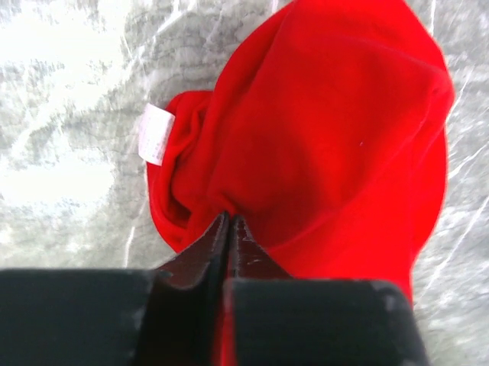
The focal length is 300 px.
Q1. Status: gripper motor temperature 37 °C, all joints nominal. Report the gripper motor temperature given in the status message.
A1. 37 °C

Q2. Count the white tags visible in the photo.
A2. There is one white tag.

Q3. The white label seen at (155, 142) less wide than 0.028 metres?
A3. yes

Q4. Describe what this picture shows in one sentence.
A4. A crumpled piece of red fabric with a small white tag lies on a mottled grey surface, with a dark gripper at the bottom of the view.

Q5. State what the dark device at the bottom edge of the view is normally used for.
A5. It is a gripper, used for grasping and picking up objects.

